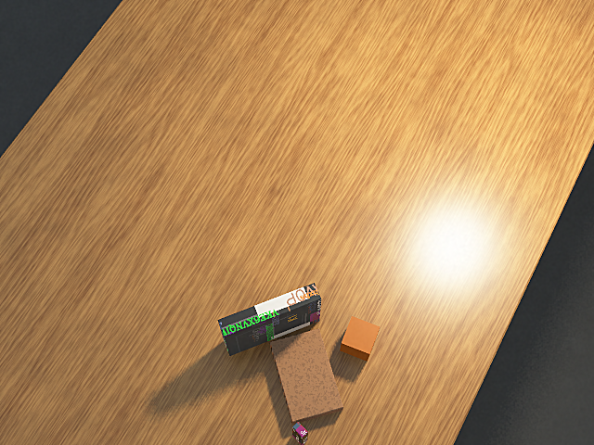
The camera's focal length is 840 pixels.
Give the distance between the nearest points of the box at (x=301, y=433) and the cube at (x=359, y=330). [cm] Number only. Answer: 11
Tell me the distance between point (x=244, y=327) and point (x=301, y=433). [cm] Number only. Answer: 13
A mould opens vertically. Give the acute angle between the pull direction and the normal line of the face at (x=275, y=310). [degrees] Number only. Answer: 1
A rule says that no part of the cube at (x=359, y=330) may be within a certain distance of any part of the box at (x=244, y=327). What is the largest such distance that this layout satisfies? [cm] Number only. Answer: 4
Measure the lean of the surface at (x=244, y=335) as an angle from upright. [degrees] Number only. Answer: 0
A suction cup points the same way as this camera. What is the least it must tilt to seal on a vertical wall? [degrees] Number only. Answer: 67
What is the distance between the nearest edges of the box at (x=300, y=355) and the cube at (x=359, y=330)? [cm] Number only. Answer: 2
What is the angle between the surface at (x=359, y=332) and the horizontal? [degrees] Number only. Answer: 0
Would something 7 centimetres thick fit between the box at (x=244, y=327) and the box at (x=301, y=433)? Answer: yes
